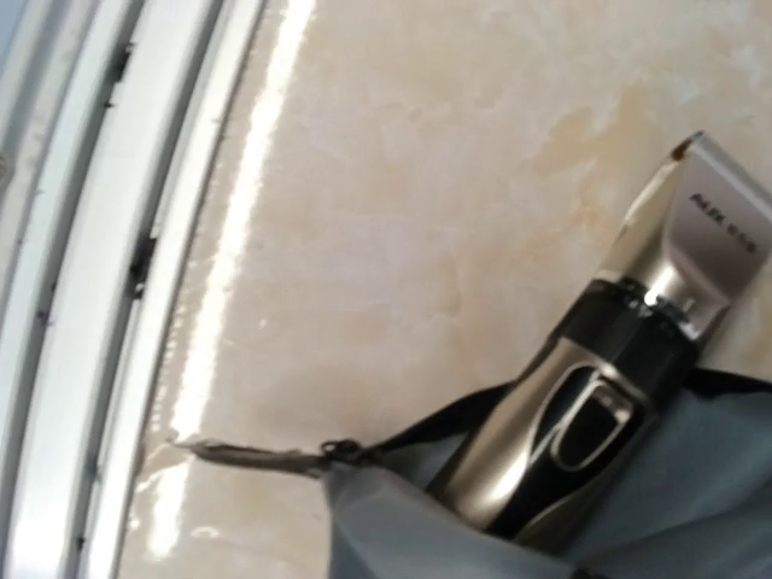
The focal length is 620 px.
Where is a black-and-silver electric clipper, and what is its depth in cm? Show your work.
Pixel: (524, 477)
Edge pixels: (566, 314), (675, 392)
Apparent size = √((675 − 566)² + (392 − 314)²) = 134 px
Actual size ≈ 3.6 cm
Depth = focal length × actual size ÷ apparent size = 620 × 3.6 ÷ 134 = 16.7 cm
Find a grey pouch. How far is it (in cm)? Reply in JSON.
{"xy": [684, 513], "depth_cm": 17.5}
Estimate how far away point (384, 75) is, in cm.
19.6
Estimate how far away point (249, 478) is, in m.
0.19
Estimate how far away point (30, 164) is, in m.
0.19
